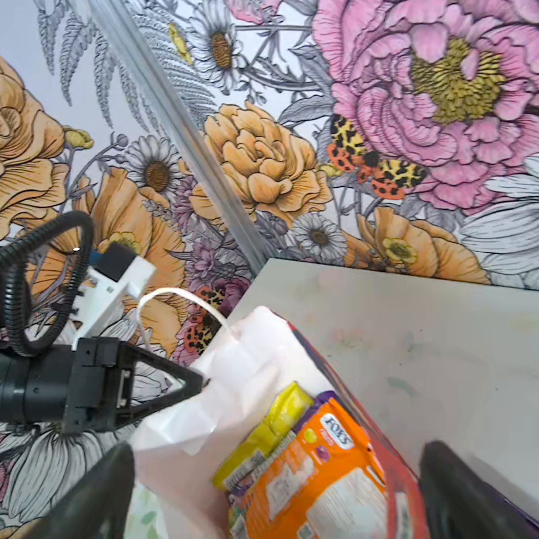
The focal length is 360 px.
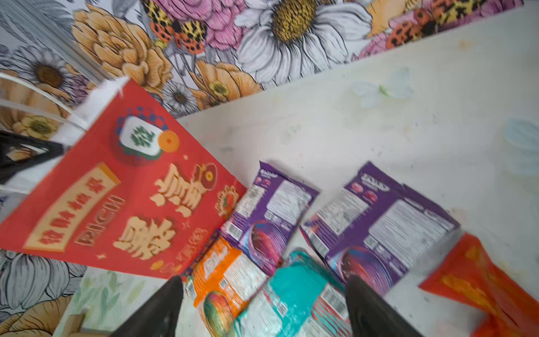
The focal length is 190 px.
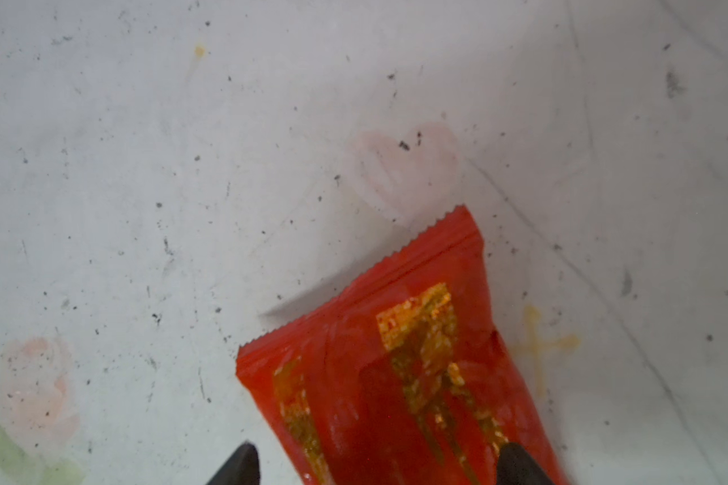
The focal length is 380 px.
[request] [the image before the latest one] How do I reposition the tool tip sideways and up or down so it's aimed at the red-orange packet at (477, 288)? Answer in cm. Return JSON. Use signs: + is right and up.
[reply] {"right_cm": 20.2, "up_cm": -7.7}
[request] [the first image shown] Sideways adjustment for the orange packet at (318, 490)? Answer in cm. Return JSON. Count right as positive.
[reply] {"right_cm": 3.8}
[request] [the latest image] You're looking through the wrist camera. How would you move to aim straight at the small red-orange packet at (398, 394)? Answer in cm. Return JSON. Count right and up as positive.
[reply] {"right_cm": 0.6, "up_cm": 1.0}
